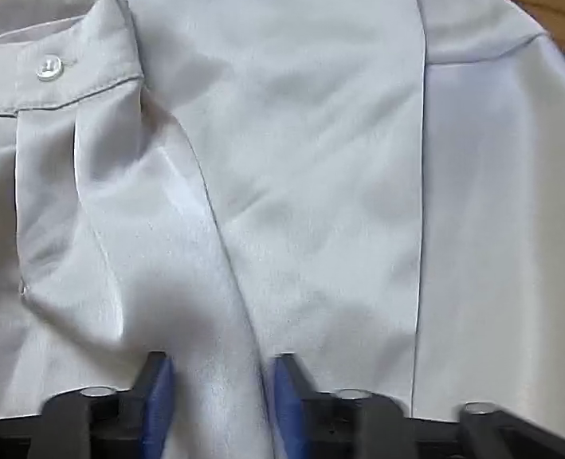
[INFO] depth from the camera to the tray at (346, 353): not visible
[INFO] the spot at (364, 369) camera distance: 16 cm
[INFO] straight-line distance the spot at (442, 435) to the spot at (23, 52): 19 cm
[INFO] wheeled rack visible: false
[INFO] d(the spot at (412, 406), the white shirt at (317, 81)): 11 cm
